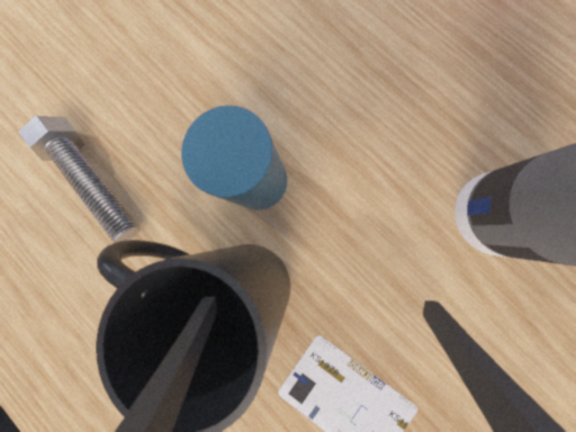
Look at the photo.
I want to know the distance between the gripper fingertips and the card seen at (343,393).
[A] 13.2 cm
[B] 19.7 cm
A
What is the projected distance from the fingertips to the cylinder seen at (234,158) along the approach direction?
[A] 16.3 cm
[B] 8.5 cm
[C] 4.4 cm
C
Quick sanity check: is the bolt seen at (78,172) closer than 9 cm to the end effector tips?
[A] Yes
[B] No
B
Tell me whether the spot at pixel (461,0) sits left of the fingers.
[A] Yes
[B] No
B
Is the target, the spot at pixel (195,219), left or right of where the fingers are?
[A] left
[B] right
A
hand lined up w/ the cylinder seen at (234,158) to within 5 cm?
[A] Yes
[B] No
B
